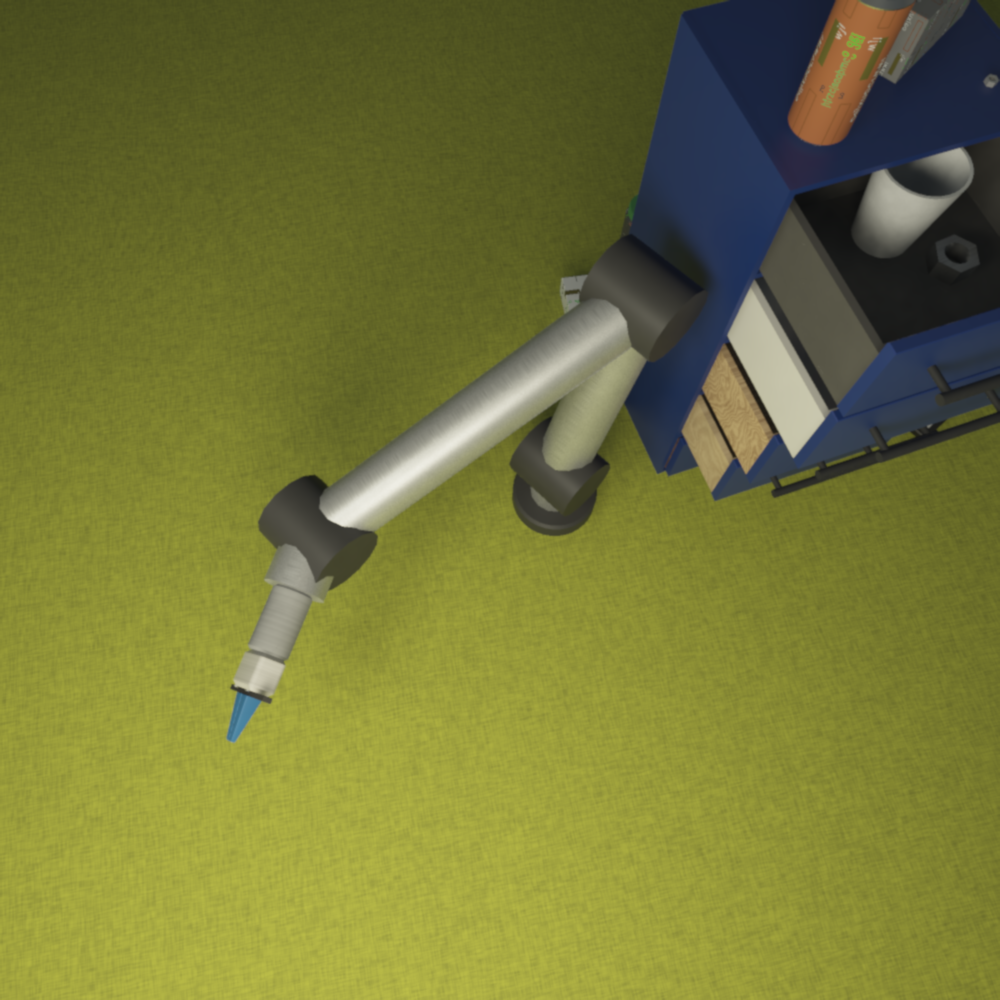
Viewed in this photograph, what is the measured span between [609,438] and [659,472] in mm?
91

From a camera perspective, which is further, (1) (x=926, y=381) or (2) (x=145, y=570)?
(2) (x=145, y=570)

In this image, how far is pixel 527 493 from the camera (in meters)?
1.181

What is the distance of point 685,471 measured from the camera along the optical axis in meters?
1.237

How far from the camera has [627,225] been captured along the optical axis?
1.277 metres

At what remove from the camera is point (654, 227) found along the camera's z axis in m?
0.979

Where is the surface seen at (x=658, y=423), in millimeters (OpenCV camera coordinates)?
(220, -106, 1165)

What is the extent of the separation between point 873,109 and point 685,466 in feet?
1.837

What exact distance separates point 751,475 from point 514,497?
0.348 metres

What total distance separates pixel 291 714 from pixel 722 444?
2.126 feet

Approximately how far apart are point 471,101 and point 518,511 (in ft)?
2.642

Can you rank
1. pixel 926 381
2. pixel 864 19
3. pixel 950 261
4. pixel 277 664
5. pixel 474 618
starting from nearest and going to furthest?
pixel 864 19 < pixel 926 381 < pixel 950 261 < pixel 277 664 < pixel 474 618

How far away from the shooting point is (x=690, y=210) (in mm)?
881

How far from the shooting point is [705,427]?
1048 mm

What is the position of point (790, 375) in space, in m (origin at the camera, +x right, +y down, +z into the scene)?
(0.282, -0.121, 0.816)

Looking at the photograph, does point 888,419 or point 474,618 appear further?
point 474,618

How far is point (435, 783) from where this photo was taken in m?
1.064

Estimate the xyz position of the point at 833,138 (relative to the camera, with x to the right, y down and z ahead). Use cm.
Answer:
(28.2, -30.5, 70.9)

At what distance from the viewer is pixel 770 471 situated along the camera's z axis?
3.130ft

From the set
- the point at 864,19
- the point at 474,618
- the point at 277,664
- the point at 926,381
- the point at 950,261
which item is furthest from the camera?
the point at 474,618

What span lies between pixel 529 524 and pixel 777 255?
20.84 inches

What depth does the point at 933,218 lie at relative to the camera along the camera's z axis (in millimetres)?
757

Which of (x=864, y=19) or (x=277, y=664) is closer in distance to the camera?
(x=864, y=19)
